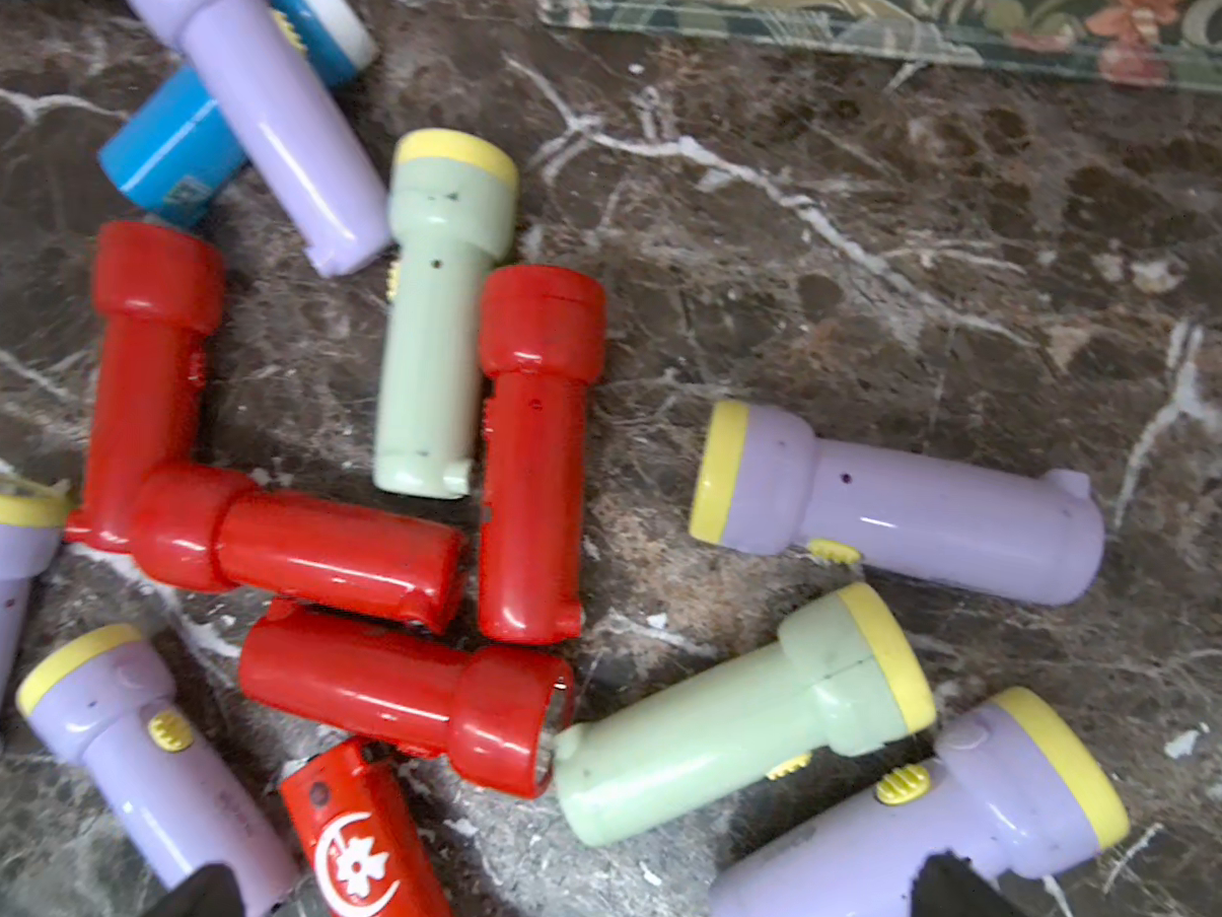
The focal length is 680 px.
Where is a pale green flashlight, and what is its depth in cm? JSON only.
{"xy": [833, 689], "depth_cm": 20.3}
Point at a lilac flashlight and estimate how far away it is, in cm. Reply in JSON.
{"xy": [1015, 803], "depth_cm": 19.3}
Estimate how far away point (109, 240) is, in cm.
26.5
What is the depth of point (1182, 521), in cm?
22.8
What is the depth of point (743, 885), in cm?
21.9
